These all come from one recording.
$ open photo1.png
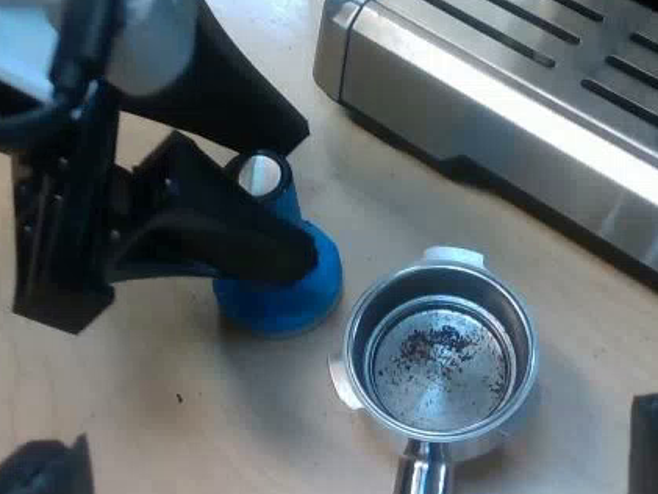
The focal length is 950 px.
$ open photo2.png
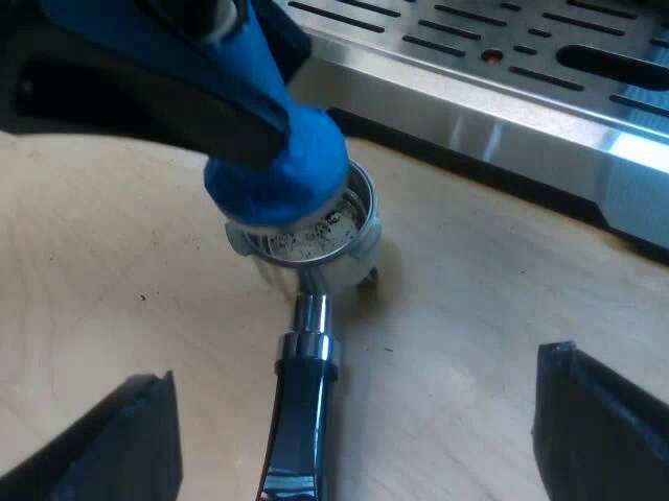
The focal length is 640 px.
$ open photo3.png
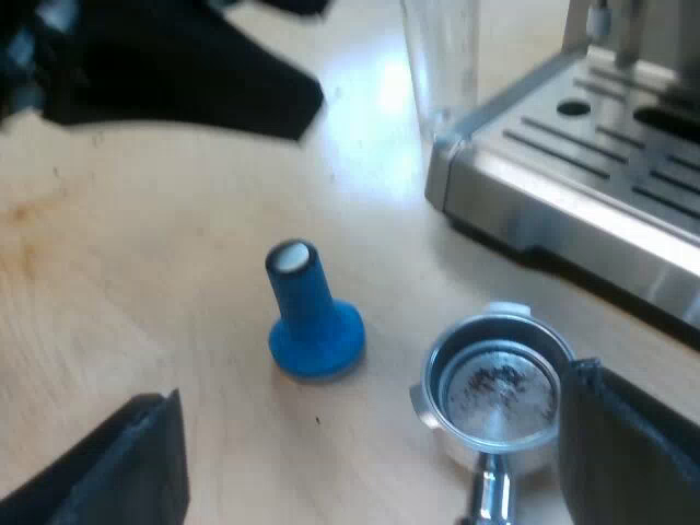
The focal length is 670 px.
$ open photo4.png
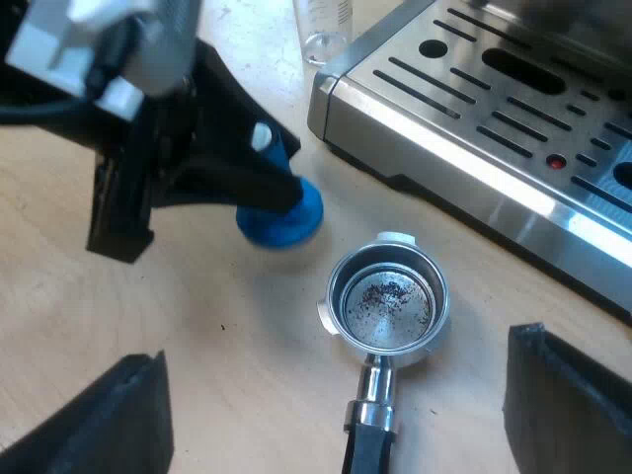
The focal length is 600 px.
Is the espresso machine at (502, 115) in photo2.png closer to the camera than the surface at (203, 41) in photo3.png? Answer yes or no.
No.

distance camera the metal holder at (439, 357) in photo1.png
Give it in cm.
31

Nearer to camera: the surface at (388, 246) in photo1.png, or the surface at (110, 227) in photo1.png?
surface at (110, 227) in photo1.png

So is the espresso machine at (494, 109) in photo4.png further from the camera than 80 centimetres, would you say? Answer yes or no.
No.

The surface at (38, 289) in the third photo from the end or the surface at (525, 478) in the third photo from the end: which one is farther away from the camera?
surface at (38, 289) in the third photo from the end

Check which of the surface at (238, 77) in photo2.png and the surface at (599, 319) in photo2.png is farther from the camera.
surface at (599, 319) in photo2.png

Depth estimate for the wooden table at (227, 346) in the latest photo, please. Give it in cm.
35

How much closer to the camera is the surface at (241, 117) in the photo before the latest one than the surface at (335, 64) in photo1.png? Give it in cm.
20

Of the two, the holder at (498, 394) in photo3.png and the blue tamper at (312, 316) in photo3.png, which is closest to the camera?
holder

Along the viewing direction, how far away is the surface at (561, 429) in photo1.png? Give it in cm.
34

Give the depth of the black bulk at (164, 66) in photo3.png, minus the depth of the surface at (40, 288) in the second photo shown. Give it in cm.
-16

